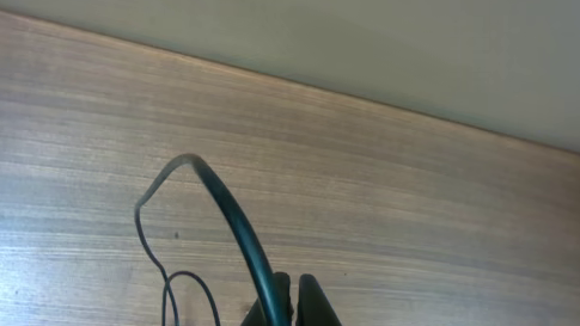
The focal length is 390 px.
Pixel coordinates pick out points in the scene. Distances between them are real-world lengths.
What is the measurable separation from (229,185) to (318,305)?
0.406m

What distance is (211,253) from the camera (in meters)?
0.436

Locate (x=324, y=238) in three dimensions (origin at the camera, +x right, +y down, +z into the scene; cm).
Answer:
(4.3, 9.3, 48.4)

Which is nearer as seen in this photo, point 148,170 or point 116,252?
point 116,252

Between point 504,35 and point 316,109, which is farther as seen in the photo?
point 316,109

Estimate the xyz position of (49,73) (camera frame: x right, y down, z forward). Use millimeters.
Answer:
(-285, -107, 461)

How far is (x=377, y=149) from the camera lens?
56.0 centimetres

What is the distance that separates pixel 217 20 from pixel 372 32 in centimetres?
19.4

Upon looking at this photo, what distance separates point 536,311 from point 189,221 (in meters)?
0.490

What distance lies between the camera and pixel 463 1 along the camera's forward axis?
0.426 metres

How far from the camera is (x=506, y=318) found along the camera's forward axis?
1.695 ft

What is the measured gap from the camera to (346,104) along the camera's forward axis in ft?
1.888

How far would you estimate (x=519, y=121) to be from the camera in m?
0.628

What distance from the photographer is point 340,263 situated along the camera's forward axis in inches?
18.76

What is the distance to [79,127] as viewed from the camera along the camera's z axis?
447 mm

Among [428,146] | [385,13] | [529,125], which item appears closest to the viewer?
[385,13]

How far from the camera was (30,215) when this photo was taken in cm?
39.8

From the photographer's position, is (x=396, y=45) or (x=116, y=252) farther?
(x=396, y=45)

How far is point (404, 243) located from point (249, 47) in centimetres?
33.3

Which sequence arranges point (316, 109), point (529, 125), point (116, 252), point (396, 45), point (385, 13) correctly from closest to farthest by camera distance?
point (116, 252)
point (385, 13)
point (396, 45)
point (316, 109)
point (529, 125)

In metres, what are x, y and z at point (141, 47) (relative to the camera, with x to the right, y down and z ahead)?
(-0.195, -0.153, 0.510)

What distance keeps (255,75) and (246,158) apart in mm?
128

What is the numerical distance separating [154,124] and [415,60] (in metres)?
0.349
